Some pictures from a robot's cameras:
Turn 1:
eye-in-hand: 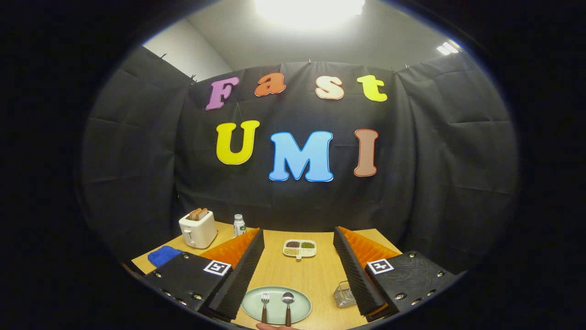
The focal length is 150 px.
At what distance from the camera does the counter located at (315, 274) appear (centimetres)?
Approximately 44.6 cm.
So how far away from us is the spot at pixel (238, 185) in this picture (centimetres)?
Approximately 88.3 cm.
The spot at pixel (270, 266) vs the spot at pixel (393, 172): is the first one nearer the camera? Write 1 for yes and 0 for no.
1
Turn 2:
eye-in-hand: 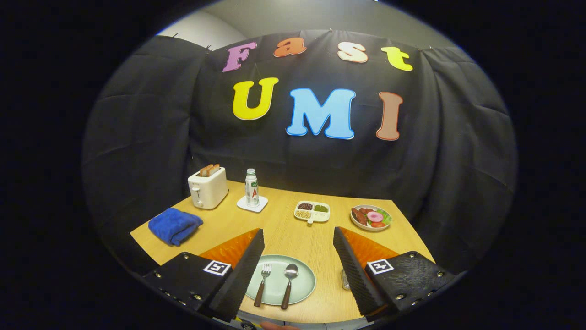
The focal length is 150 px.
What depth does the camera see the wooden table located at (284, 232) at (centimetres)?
Approximately 53.8 cm.
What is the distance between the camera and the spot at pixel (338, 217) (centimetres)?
Approximately 64.5 cm.
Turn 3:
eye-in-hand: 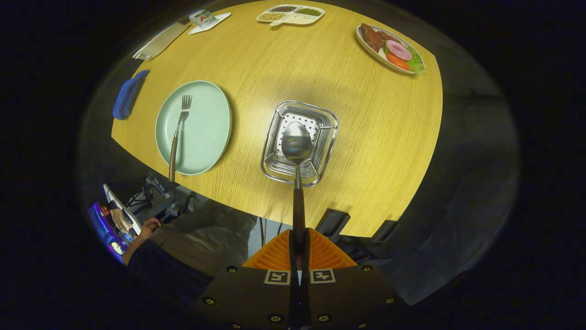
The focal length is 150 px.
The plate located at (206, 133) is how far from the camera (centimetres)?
Approximately 25.2 cm.
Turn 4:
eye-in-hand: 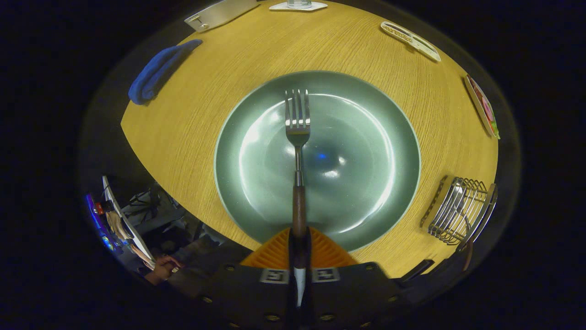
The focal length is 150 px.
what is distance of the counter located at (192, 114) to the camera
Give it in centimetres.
Approximately 16.9 cm.
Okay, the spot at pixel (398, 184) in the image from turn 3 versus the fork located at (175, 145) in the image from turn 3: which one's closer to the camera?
The fork located at (175, 145) in the image from turn 3.
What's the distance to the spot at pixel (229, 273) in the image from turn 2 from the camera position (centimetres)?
Approximately 6.3 cm.
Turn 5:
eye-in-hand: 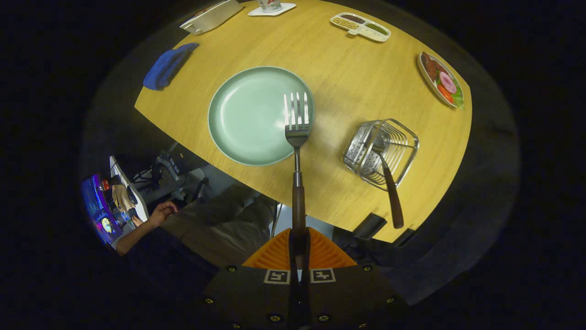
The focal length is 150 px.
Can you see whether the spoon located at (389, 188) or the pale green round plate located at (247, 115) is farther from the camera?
The pale green round plate.
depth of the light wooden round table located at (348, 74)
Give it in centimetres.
Approximately 23.3 cm.
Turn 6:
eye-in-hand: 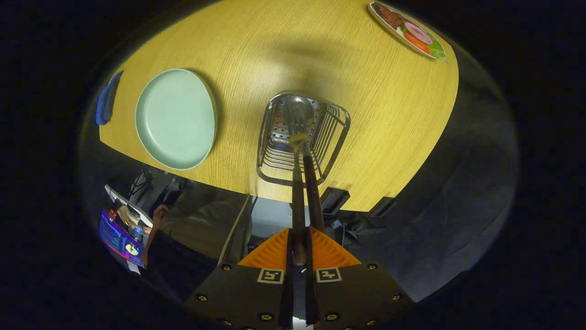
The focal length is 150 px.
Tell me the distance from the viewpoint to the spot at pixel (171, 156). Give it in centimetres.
Approximately 23.1 cm.
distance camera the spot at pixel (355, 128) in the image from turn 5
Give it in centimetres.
Approximately 26.4 cm.
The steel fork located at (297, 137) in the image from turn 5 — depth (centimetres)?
Approximately 16.5 cm.
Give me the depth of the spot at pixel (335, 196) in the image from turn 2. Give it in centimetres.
Approximately 85.6 cm.
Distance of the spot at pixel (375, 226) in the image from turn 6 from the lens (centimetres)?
Approximately 61.2 cm.
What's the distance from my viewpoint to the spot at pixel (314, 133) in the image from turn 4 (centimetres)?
Approximately 15.3 cm.
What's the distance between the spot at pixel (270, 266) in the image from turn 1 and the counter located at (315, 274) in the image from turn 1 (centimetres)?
Approximately 19.1 cm.
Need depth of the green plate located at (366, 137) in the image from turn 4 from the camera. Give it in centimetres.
Approximately 14.7 cm.
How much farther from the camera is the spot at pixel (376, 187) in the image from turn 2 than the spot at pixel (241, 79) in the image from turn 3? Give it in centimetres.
54.4 cm.
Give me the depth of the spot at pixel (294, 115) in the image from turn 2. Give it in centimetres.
Approximately 76.3 cm.
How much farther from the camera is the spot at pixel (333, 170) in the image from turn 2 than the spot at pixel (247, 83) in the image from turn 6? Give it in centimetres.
62.7 cm.
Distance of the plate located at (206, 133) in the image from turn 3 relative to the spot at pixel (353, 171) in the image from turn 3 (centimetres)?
Approximately 30.2 cm.
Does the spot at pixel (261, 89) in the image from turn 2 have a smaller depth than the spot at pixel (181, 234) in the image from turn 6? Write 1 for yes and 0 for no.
0
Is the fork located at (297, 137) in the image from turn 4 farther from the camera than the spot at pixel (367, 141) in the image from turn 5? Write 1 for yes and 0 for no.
0
